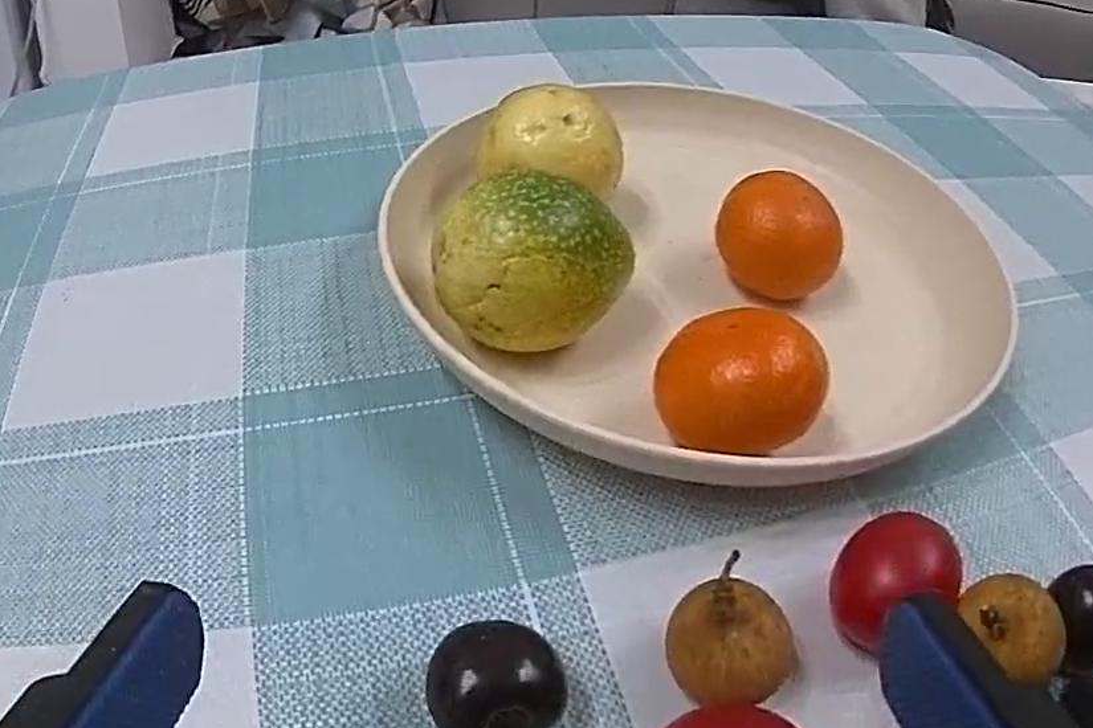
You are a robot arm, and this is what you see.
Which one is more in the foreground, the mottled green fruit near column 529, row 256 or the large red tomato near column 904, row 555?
Should be the large red tomato.

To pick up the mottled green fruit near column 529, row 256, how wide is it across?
Somewhere near 1.8 in.

